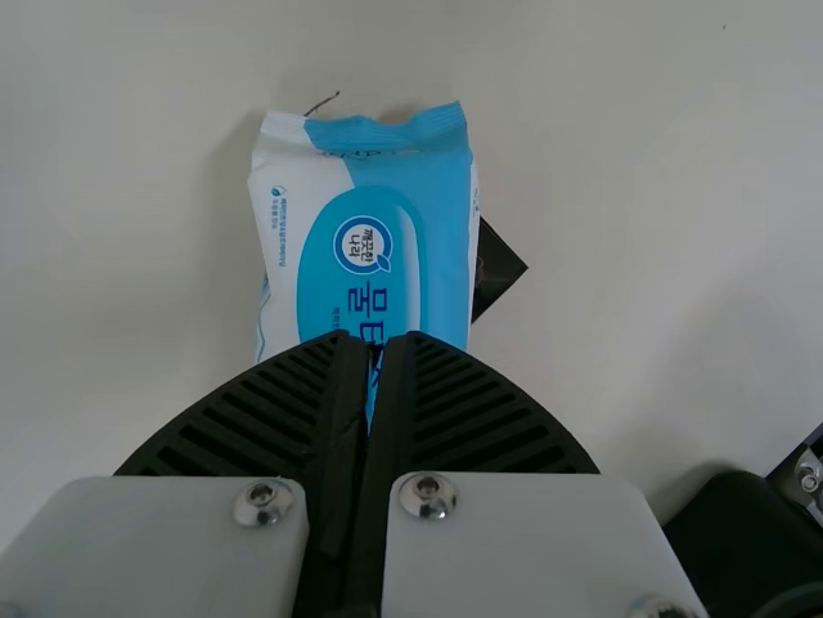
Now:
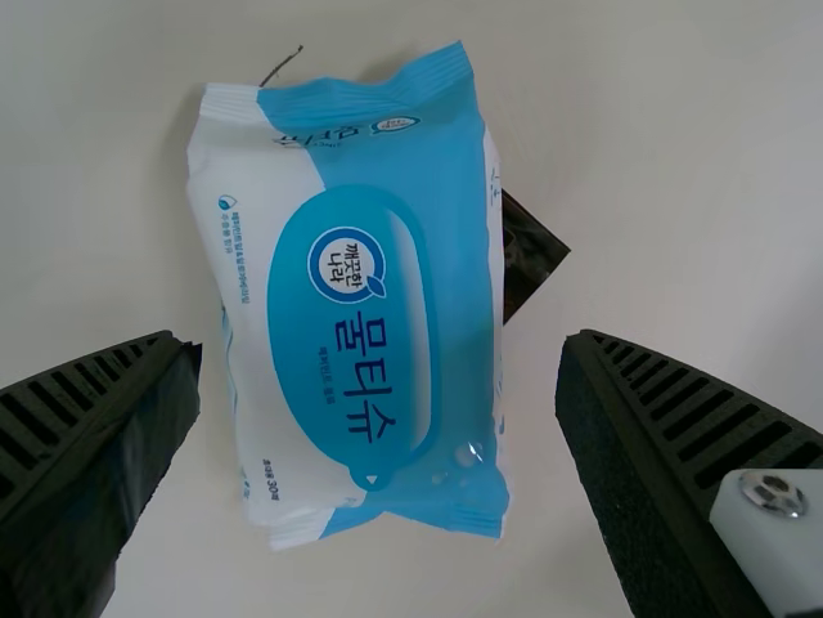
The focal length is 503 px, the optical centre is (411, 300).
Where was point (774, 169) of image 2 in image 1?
[678, 223]
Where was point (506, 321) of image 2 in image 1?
[472, 320]
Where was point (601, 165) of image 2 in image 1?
[554, 206]
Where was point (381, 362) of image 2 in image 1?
[381, 324]
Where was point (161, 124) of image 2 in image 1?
[219, 135]
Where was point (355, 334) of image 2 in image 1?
[363, 299]
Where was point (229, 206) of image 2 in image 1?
[279, 194]
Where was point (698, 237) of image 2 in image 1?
[623, 268]
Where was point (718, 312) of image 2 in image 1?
[635, 327]
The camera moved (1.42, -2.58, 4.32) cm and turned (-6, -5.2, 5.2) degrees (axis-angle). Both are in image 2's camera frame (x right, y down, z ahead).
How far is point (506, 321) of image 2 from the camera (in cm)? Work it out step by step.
Match in image 1: (472, 320)
Lens distortion: small
With the camera's turn undone = (472, 320) rotated by (6, 5.2, -5.2) degrees = (518, 259)
Parallax in y = 259 - 321 = -62 px
Pixels from centre = 259 - 300 = -41 px
Depth = (focal length · move down - pixels from centre · move ahead) / parallax = (503 · (-2.58) - (-41) · 4.32) / (-62) = (-1297.74 - (-177.12)) / (-62) = -1120.62 / (-62) = 18.1 cm
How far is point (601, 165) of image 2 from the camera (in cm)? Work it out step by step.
Match in image 1: (554, 206)
Lens distortion: small
With the camera's turn undone = (554, 206) rotated by (6, 5.2, -5.2) degrees = (597, 131)
Parallax in y = 131 - 165 = -34 px
Pixels from centre = 131 - 300 = -169 px
Depth = (focal length · move down - pixels from centre · move ahead) / parallax = (503 · (-2.58) - (-169) · 4.32) / (-34) = (-1297.74 - (-730.08)) / (-34) = -567.66 / (-34) = 16.7 cm
